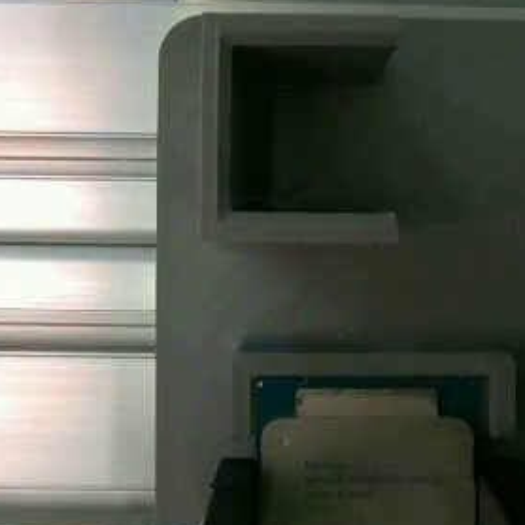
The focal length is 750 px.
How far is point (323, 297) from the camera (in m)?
0.162
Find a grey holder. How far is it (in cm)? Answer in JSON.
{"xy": [270, 67], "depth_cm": 14.6}
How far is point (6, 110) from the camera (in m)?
0.169
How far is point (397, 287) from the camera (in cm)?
16.3
